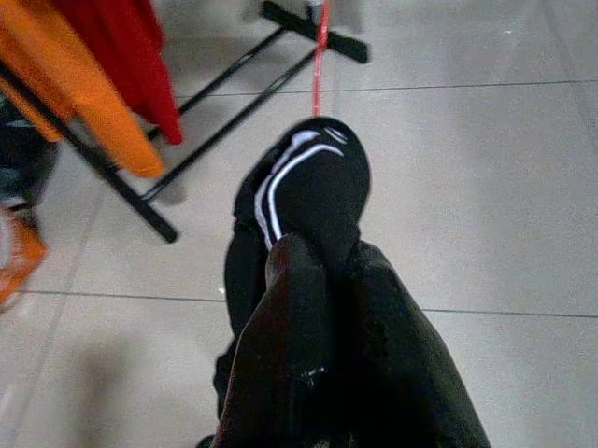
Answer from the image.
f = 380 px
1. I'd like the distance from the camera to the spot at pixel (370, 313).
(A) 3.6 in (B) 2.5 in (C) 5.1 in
B
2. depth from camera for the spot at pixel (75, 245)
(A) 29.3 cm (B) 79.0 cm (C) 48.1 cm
B
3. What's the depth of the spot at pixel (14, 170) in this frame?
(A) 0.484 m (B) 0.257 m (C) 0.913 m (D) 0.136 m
C
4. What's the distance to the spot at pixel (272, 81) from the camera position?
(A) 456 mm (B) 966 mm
B
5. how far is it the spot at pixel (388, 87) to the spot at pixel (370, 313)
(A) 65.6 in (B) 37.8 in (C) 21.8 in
B
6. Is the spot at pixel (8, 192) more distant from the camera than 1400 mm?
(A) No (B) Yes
A
